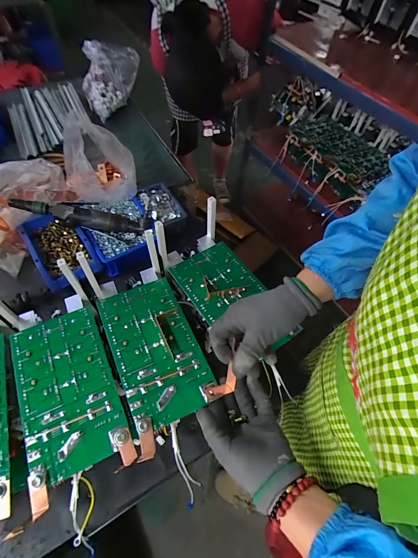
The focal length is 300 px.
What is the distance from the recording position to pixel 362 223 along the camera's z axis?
0.331m

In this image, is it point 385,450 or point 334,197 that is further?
point 334,197

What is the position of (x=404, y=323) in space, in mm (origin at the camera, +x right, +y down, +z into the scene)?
(122, 28, 184)

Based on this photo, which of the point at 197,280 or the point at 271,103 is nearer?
the point at 197,280

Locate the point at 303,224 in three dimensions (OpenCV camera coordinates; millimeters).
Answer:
(524, -302, 1636)

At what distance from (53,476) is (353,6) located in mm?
1586

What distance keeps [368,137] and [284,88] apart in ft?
1.355

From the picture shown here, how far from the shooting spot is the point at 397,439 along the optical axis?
0.578 ft

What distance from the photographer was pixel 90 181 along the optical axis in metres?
0.712

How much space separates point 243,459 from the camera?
345 millimetres

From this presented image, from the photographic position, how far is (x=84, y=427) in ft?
1.290

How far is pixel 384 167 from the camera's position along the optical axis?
3.635 ft

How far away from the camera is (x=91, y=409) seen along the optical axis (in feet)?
1.331

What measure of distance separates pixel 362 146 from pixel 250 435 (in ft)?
4.039

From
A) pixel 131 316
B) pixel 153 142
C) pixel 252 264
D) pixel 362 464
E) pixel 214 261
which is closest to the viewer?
pixel 362 464

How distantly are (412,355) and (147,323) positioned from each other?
0.378 meters

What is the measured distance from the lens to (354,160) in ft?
3.692

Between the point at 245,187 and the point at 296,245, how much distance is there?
1.654 ft

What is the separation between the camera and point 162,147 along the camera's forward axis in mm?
958

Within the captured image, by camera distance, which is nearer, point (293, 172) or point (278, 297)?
point (278, 297)

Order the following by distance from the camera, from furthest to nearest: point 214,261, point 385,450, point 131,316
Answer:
1. point 214,261
2. point 131,316
3. point 385,450

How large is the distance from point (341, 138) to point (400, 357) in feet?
4.151

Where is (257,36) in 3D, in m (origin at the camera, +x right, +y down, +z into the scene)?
(0.185, -0.921, 1.127)
